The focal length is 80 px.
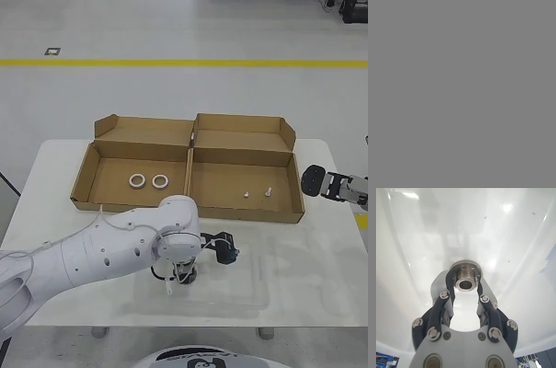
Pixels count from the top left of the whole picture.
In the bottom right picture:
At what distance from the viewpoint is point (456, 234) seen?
0.320 feet

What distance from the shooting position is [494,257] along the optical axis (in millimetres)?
117

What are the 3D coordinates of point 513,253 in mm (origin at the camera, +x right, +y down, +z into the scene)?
(67, -34, 114)

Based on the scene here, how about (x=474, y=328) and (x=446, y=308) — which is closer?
(x=446, y=308)

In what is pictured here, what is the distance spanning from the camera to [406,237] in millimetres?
97

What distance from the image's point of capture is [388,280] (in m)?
0.141

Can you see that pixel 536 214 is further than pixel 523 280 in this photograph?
No

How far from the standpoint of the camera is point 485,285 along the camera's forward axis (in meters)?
0.112

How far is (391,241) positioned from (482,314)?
0.473 feet

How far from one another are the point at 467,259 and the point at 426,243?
0.189ft

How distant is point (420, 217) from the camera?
0.279ft

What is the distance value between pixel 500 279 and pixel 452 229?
109mm

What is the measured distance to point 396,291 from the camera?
15.9cm

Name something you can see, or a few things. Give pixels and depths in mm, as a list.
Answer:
- flanged hub (465,278): 121 mm

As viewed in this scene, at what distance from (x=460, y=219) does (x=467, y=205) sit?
14 millimetres

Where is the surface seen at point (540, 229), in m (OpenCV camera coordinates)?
(0.090, -0.059, 0.093)

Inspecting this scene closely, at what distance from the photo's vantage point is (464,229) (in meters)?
0.094

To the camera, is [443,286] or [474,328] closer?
[443,286]
